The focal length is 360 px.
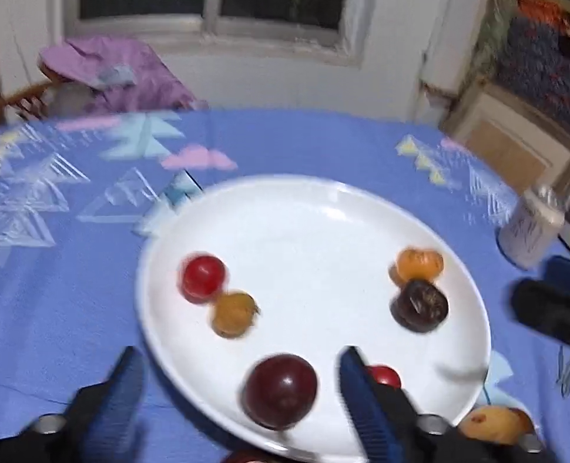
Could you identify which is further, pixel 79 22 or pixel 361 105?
pixel 361 105

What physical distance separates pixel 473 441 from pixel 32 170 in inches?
17.92

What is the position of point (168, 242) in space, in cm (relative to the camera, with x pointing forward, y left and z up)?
(24.7, 8.2, -0.7)

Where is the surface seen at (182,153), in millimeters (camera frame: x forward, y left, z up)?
(411, 120, 94)

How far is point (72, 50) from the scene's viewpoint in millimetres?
805

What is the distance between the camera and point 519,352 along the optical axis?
10.55 inches

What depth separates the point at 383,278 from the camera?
0.297 metres

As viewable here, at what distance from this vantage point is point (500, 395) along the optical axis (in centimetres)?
22.9

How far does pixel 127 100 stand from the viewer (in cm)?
87.9

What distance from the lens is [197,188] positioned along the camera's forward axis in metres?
0.363

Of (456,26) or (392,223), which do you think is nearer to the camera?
(392,223)

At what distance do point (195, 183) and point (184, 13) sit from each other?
114.4 cm

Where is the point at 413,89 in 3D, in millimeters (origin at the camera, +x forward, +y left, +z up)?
(1428, -570, 621)

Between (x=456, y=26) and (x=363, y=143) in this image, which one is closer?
(x=363, y=143)

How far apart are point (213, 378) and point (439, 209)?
1.154ft

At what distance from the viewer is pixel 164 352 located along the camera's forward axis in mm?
175

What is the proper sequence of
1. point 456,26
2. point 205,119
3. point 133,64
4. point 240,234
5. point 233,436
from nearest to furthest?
point 233,436, point 240,234, point 205,119, point 133,64, point 456,26

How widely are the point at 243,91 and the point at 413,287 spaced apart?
3.913ft

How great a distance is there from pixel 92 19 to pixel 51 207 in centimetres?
120.7

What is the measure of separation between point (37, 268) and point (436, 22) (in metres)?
1.581

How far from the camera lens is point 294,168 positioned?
1.408 feet

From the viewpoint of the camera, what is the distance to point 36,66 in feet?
3.216

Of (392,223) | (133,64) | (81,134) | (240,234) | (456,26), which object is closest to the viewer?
(240,234)
